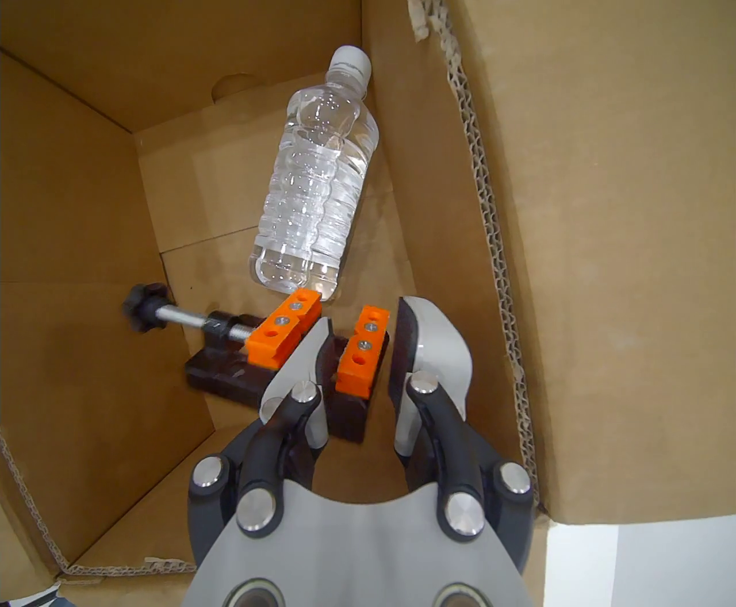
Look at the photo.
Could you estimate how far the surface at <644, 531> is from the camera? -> 37.2 in
